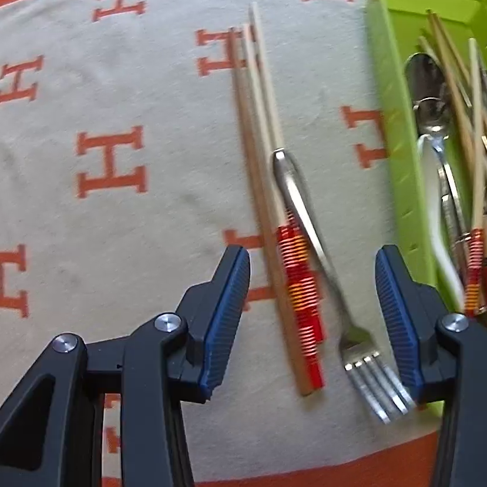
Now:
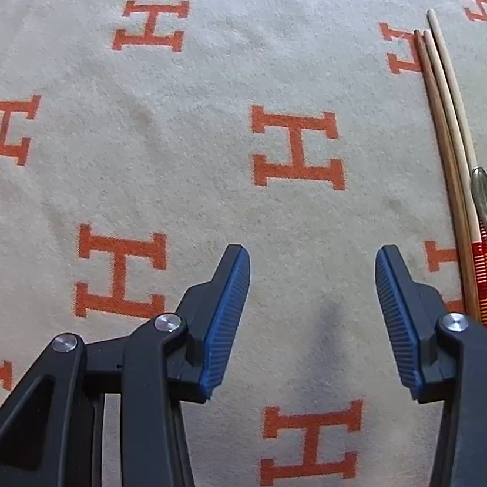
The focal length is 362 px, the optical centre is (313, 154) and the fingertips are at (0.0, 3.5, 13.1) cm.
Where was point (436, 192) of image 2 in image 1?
[237, 181]
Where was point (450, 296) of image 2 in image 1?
[255, 282]
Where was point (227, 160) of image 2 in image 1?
[60, 181]
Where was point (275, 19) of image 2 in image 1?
[103, 54]
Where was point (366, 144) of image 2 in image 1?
[167, 148]
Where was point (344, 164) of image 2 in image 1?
[146, 169]
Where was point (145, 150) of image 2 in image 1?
[11, 183]
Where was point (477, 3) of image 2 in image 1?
out of view
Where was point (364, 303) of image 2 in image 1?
[164, 289]
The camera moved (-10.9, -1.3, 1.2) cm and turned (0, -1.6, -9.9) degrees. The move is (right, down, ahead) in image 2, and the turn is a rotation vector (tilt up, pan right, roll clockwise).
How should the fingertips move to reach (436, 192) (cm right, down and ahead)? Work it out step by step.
Same point in image 1: (237, 181)
Lens distortion: small
With the camera's turn undone = (237, 181) rotated by (0, 1.6, 9.9) degrees = (244, 168)
Shift in x = 244 - 436 = -192 px
Pixels from centre = 244 - 313 = -69 px
Depth = (focal length * move right - pixels from centre * move ahead) / shift = (362 * (-10.9) - (-69) * 1.2) / (-192) = (-3945.8 - (-82.8)) / (-192) = -3863 / (-192) = 20.1 cm
Right of the camera: about 7.2 cm
Down from the camera: about 2.2 cm
From the fingertips = (right, down, depth) - fingertips = (7.2, 2.2, 20.1) - (0.0, 3.5, 13.1) = (7.2, -1.3, 7.0) cm
Between the fingers? no
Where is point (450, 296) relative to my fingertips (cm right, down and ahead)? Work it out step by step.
Same point in image 1: (255, 282)
Lens distortion: too large to triangulate
Depth: about 17.0 cm
Right of the camera: about 7.2 cm
Down from the camera: about 7.5 cm
From the fingertips = (right, down, depth) - fingertips = (7.2, 7.5, 17.0) - (0.0, 3.5, 13.1) = (7.2, 4.0, 3.9) cm
Between the fingers? no
